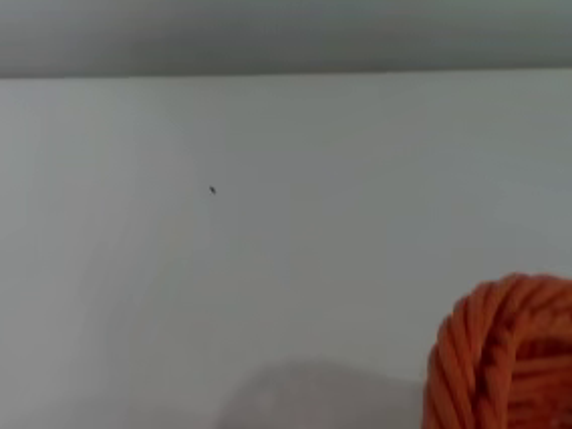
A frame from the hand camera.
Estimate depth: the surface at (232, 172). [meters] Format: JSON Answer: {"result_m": 0.421}
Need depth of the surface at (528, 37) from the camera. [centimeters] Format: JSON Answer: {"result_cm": 51.2}
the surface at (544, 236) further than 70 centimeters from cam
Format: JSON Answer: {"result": false}
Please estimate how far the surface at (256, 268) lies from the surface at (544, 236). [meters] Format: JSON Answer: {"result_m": 0.107}
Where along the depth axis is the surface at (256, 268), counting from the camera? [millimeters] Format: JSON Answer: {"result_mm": 394}
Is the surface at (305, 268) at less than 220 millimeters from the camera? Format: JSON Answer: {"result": false}
